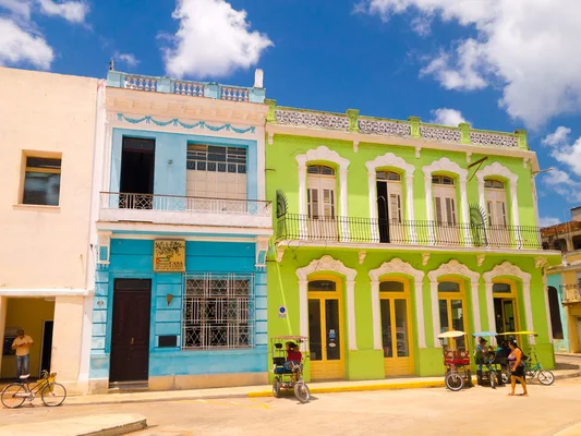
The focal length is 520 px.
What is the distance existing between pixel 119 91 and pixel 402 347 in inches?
474

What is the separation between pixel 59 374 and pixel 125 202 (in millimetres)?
4928

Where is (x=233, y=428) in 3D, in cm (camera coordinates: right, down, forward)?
(-99, 369, 912)

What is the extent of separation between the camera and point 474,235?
18.5 metres

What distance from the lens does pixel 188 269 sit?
15.1m

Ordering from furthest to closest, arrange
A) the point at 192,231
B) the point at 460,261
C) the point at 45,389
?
the point at 460,261 > the point at 192,231 > the point at 45,389

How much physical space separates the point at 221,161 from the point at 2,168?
621 cm

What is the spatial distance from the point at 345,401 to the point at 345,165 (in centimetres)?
791

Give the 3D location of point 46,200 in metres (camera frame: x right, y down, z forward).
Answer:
(-7.08, -0.52, 15.06)

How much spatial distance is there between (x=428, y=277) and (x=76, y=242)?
11.2 metres

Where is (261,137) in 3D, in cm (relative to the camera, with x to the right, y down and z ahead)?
(-94, -256, 1669)

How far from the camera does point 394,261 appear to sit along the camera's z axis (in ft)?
56.9

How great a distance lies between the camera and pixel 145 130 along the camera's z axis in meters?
15.7

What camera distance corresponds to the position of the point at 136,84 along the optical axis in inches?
619

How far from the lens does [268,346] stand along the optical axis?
50.5 ft

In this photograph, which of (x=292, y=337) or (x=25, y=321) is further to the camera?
(x=25, y=321)

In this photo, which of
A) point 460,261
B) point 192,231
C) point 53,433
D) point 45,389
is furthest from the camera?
point 460,261

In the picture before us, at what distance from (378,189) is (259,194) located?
4426mm

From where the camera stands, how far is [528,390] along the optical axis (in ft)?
46.8

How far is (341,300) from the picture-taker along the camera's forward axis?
55.2 feet

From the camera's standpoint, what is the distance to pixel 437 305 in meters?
17.6

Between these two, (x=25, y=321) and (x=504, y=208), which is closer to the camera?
(x=25, y=321)

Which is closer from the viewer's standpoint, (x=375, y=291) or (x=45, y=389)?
(x=45, y=389)
